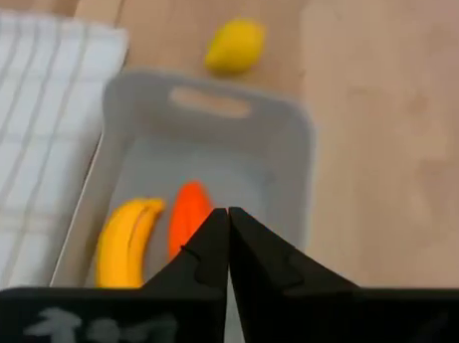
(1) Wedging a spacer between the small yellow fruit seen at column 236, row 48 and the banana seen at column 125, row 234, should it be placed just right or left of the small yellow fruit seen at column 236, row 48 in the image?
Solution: left
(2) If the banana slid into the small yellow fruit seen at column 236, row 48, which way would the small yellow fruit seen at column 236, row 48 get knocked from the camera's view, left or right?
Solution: right
